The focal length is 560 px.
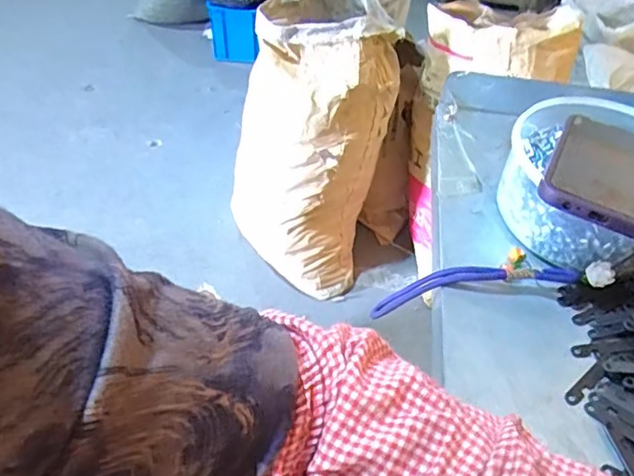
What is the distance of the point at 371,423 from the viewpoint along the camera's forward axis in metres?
0.250

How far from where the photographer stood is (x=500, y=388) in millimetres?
363

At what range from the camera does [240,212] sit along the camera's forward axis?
4.992 ft

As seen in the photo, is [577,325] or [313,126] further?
[313,126]

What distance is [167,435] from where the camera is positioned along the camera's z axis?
209 mm

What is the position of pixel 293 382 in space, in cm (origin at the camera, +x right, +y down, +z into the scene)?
(-1.0, 6.5, 25.4)

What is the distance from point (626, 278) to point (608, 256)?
0.028 meters

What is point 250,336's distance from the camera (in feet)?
0.818

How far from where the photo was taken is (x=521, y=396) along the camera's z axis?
1.171 feet

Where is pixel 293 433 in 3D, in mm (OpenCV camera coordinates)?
(-10, 85, 247)

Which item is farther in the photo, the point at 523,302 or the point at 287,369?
the point at 523,302

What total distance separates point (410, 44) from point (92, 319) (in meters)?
1.483

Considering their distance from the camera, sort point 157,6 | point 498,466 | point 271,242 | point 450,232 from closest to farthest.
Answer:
point 498,466 < point 450,232 < point 271,242 < point 157,6

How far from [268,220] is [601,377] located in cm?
106.2

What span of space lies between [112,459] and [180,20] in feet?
8.179

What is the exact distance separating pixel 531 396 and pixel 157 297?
251mm

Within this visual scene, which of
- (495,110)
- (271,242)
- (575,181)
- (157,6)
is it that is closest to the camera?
(575,181)

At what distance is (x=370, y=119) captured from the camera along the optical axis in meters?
1.236

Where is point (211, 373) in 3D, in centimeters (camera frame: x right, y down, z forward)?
(-4.1, 5.3, 22.4)

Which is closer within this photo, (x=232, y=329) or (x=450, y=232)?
(x=232, y=329)

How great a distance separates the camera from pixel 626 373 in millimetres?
362

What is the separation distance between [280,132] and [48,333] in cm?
117.2

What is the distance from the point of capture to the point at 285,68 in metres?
1.217
